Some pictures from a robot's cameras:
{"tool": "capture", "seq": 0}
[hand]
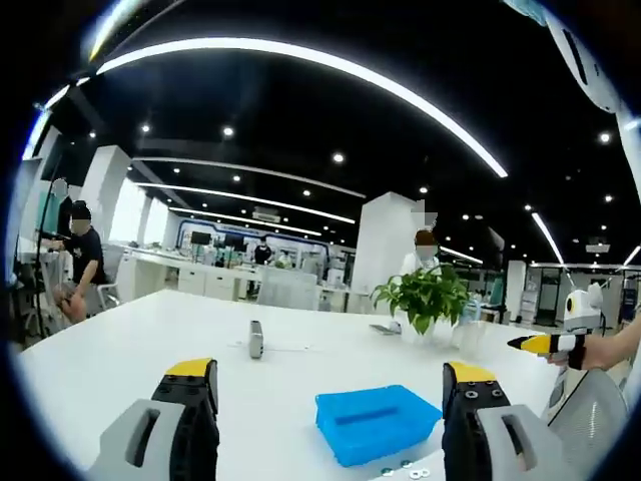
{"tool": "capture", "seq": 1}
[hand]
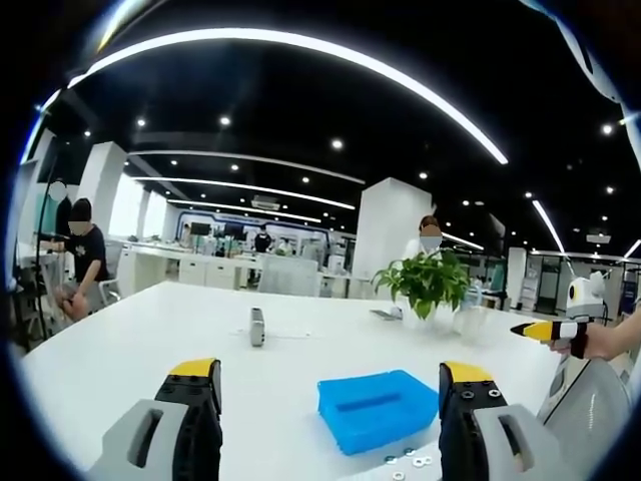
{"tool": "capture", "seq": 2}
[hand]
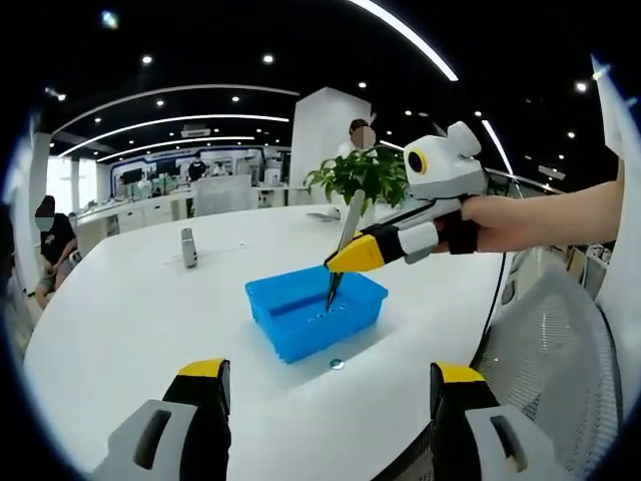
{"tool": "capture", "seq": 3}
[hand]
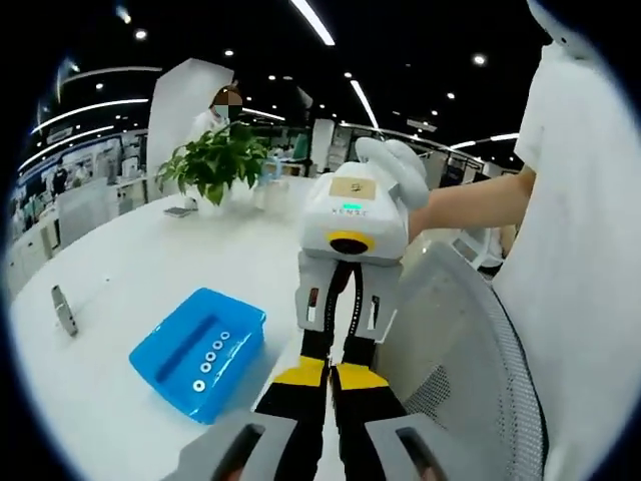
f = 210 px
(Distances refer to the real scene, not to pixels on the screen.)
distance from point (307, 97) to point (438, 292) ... 200.5 cm.
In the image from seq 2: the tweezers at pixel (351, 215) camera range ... 18.7 cm.
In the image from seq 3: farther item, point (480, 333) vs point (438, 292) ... Point (438, 292).
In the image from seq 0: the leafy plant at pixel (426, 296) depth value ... 68.4 cm.
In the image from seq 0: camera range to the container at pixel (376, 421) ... 27.4 cm.
